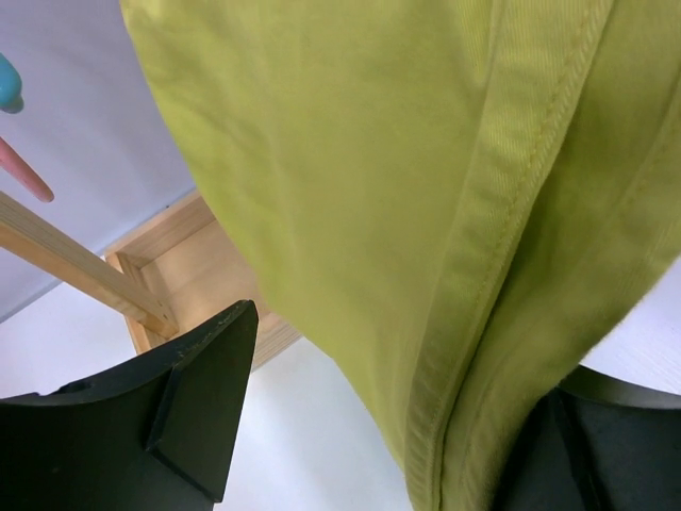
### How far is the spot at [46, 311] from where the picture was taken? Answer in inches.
approximately 21.8 inches

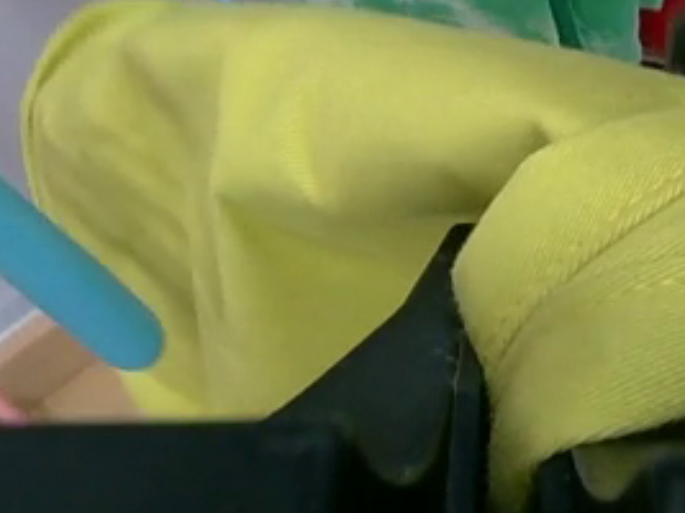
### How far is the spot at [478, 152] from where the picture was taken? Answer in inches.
approximately 4.8 inches

